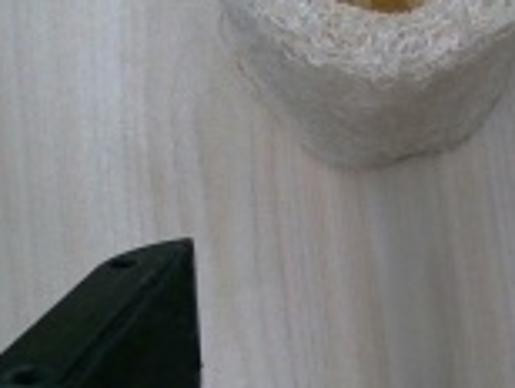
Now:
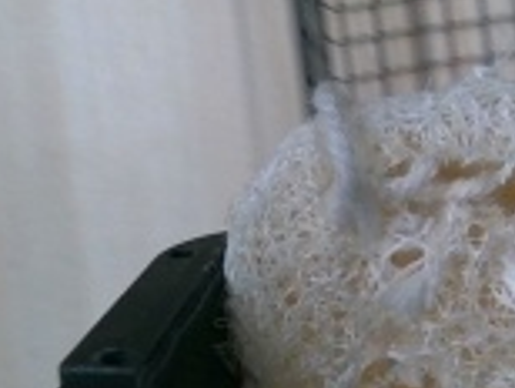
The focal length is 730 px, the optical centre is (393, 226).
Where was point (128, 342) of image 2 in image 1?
on the gripper
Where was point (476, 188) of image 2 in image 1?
out of view
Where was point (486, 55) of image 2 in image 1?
out of view
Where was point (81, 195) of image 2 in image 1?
out of view
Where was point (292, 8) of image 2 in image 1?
out of view
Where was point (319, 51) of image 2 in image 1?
out of view
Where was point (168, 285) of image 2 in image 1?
on the gripper
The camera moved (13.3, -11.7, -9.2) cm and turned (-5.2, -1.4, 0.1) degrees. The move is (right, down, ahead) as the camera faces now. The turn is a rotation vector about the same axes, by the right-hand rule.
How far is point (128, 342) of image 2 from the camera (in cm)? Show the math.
Same point in image 1: it moves with the camera, so can't triangulate
Depth by eye ≈ 7.1 cm
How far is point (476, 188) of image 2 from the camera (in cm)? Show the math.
Same point in image 1: out of view, so can't triangulate
Depth by eye ≈ 7.0 cm
